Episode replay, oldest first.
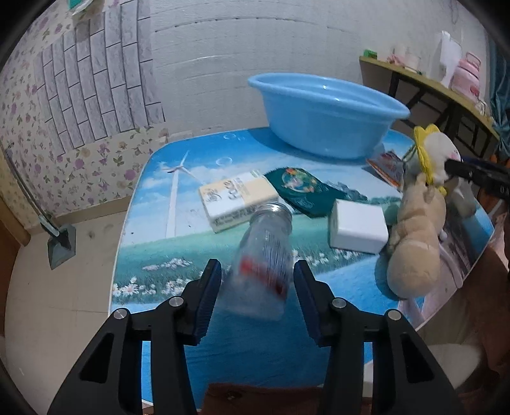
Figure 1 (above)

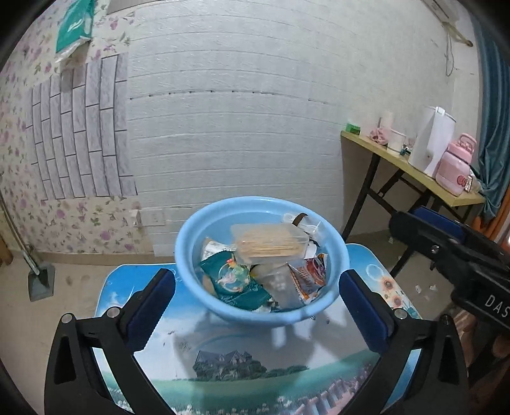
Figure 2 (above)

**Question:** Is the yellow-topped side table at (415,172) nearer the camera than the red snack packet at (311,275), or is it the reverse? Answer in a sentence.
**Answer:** The closer one is the red snack packet.

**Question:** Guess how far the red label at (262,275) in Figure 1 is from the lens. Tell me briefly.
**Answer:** 9.3 cm, roughly.

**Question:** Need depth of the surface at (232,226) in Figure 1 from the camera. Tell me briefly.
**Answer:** 17.3 cm from the camera.

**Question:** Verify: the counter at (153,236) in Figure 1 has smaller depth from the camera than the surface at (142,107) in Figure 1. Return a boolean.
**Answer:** True

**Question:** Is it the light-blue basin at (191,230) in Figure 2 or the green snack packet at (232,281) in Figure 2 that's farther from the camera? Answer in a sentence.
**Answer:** The farther one is the light-blue basin.

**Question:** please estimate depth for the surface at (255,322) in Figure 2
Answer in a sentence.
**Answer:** The camera is 17.4 cm from the surface at (255,322) in Figure 2.

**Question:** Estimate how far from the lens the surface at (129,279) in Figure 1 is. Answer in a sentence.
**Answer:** That's 13.5 cm.

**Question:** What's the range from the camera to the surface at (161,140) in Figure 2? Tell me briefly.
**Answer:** 63.1 cm.

